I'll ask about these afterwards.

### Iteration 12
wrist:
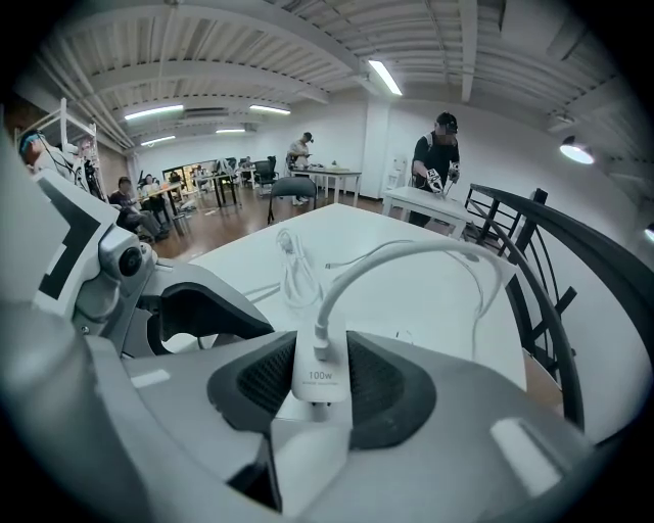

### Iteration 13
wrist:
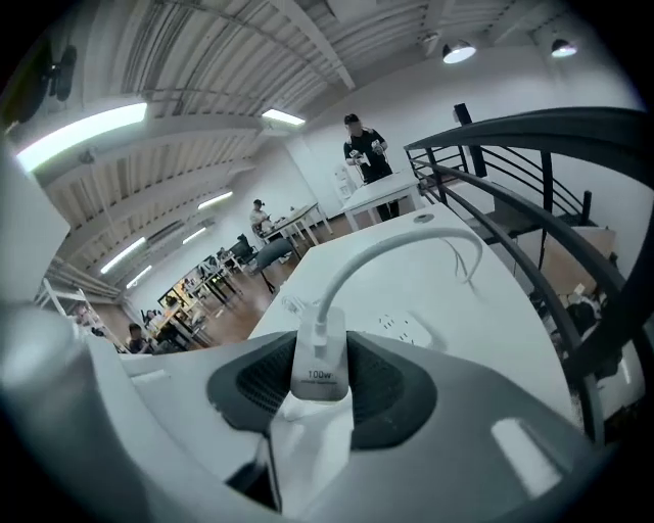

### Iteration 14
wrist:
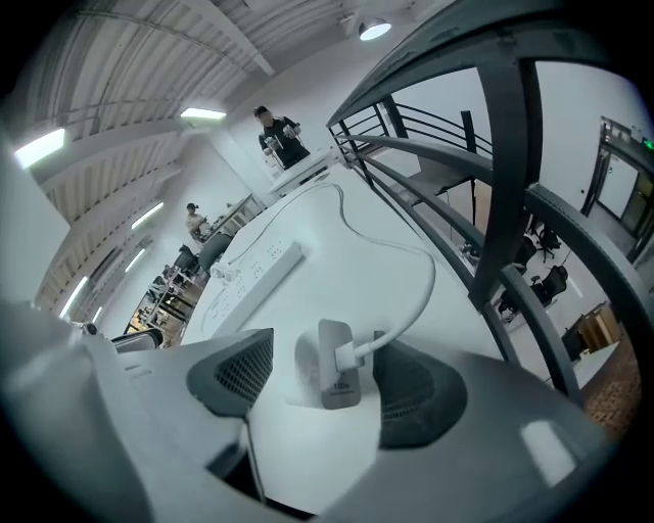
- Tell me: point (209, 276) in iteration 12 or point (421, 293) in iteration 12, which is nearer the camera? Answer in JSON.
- {"estimate": "point (209, 276) in iteration 12"}
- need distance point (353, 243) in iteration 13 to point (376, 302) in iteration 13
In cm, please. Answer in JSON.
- {"estimate_cm": 30.9}
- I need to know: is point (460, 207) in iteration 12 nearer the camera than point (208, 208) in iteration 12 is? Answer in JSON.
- {"estimate": true}
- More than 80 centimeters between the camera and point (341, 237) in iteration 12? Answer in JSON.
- {"estimate": false}
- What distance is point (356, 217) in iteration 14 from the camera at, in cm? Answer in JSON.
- {"estimate_cm": 24.3}
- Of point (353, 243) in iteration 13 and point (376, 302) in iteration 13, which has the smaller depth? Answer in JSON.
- {"estimate": "point (376, 302) in iteration 13"}
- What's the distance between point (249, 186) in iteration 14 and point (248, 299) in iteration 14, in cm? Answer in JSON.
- {"estimate_cm": 417.9}
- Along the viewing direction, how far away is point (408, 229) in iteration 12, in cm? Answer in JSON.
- {"estimate_cm": 44.9}
